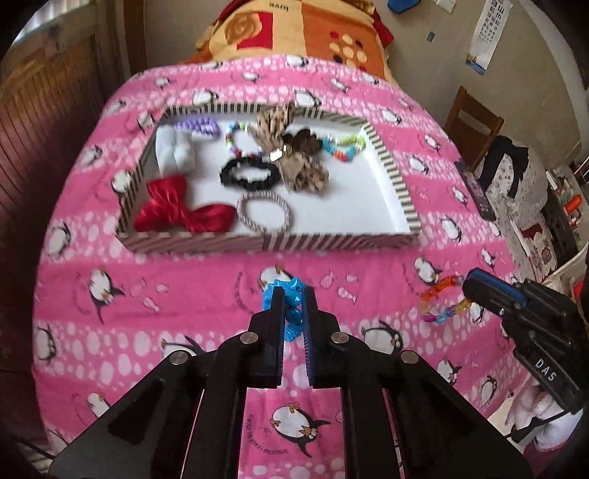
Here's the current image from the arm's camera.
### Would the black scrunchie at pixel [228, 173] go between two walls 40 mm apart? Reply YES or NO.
NO

